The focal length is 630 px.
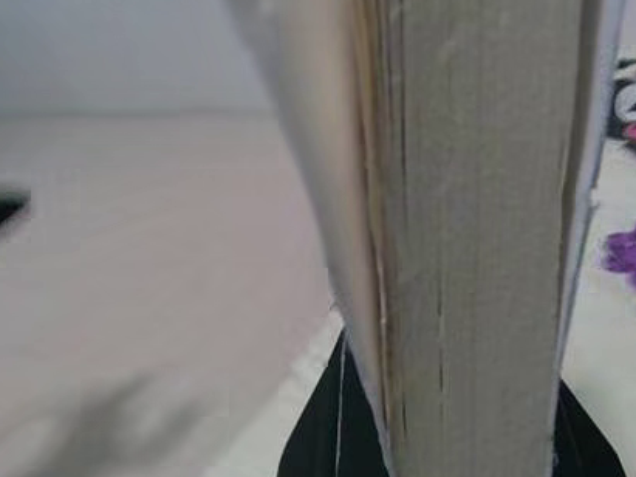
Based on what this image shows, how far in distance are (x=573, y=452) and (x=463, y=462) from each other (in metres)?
0.02

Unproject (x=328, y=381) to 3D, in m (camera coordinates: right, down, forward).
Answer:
(0.002, 0.018, 0.081)

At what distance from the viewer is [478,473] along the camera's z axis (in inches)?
2.50

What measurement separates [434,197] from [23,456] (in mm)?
612

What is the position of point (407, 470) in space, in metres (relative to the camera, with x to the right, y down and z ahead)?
(0.009, 0.024, 0.065)

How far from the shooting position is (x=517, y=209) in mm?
60

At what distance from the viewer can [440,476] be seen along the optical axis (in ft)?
0.21

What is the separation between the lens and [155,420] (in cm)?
56.3

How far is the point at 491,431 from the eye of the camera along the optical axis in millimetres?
63

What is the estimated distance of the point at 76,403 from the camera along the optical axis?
615 mm

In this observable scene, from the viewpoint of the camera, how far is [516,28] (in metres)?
0.06

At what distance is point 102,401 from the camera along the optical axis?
1.989 ft

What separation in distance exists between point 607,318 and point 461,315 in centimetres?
45.0
